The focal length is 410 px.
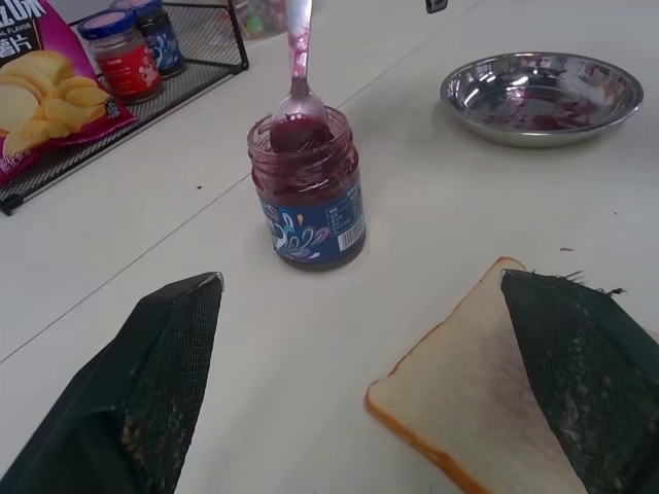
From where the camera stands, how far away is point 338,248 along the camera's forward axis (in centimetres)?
22.4

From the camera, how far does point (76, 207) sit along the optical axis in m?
0.327

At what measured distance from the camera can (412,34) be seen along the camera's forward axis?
0.485 metres

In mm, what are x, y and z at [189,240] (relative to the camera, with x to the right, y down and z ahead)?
(-94, -7, 277)

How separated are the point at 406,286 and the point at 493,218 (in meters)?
0.075

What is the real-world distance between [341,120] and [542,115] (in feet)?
0.658

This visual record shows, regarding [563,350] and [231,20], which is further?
[231,20]

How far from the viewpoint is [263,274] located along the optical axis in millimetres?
243

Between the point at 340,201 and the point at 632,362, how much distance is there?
157mm

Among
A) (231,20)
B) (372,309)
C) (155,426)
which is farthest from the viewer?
(231,20)

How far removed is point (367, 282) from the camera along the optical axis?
0.747 ft

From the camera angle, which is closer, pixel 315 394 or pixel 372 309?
pixel 315 394

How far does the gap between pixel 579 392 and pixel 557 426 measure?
0.035 feet

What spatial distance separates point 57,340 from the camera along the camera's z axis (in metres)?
0.231

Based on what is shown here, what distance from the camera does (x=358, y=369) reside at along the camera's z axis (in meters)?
0.191

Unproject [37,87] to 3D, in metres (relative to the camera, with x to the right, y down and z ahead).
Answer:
(-0.239, -0.134, 0.330)

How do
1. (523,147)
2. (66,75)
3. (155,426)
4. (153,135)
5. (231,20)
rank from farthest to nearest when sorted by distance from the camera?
(231,20)
(153,135)
(66,75)
(523,147)
(155,426)

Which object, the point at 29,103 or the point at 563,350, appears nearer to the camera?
the point at 563,350

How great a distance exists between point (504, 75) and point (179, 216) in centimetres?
29.4

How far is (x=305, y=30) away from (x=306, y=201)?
0.254 ft

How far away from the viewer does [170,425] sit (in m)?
0.069

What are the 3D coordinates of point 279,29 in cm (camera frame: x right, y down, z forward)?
(-6.8, -30.7, 55.7)

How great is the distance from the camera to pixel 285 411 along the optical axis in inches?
7.14
